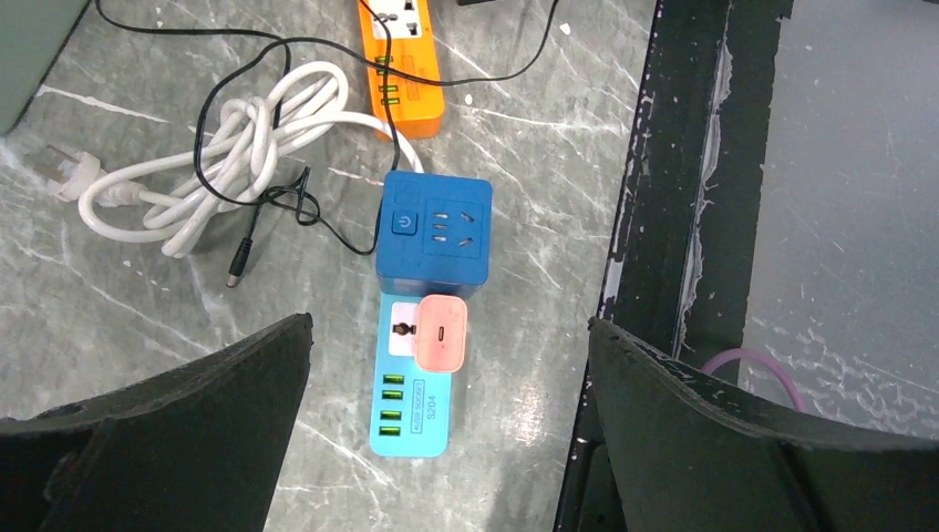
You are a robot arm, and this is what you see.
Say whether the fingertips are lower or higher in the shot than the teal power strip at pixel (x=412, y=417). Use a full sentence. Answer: The fingertips are higher in the shot.
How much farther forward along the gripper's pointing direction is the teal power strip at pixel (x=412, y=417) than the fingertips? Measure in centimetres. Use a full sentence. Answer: The along-axis distance from the fingertips to the teal power strip at pixel (x=412, y=417) works out to 3.5 cm.
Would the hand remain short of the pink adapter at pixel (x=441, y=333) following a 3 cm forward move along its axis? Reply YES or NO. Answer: YES
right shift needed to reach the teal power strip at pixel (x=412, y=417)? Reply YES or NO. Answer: NO
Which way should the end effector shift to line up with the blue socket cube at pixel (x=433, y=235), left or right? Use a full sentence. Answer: The lateral correction needed for the blue socket cube at pixel (x=433, y=235) is to the left.
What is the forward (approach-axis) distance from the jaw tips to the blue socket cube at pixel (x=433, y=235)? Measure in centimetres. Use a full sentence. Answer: Along the gripper's pointing direction, the blue socket cube at pixel (x=433, y=235) lies ahead of the fingertips by 9.3 cm.
